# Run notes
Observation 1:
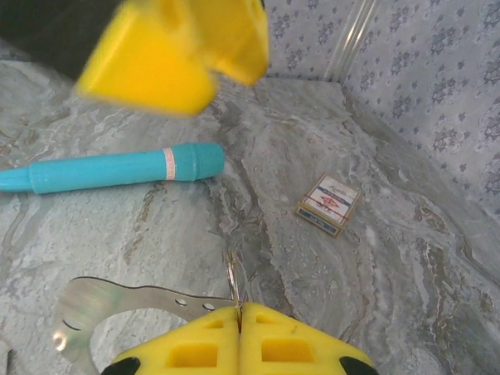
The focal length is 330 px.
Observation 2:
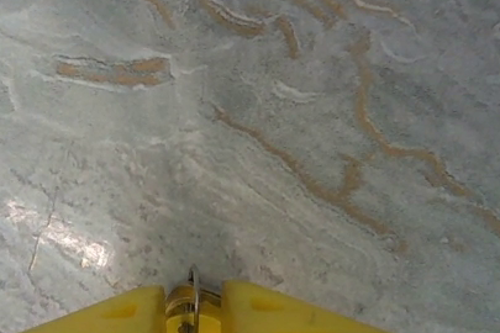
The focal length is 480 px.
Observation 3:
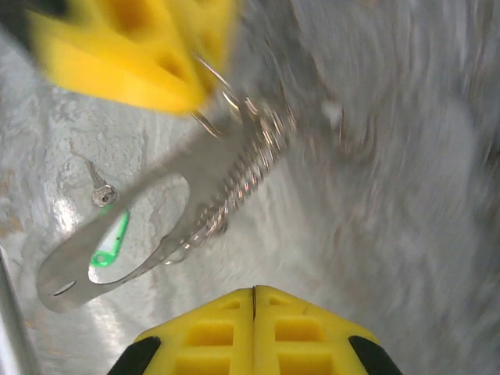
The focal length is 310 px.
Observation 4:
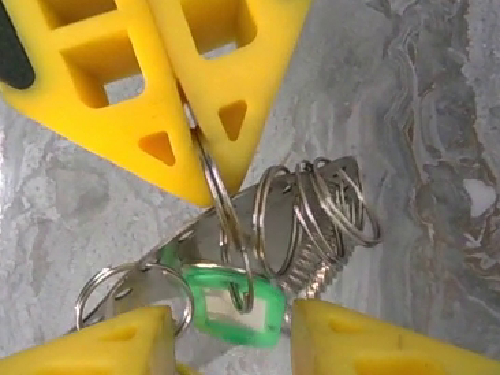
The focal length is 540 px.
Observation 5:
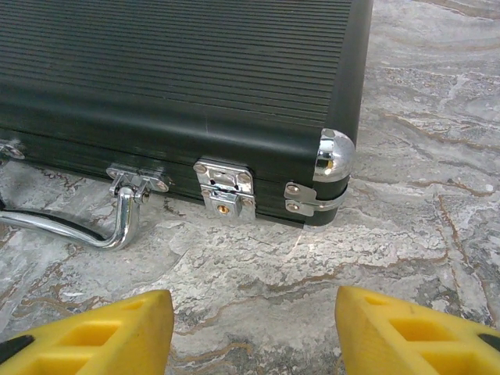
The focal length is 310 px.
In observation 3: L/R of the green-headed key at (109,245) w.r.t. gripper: left
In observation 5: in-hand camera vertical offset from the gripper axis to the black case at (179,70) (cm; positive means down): -6.0
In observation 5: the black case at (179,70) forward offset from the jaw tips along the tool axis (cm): 9.5
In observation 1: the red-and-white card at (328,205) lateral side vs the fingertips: right
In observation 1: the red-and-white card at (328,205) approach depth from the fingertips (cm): 27.8
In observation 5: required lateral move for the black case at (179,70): left
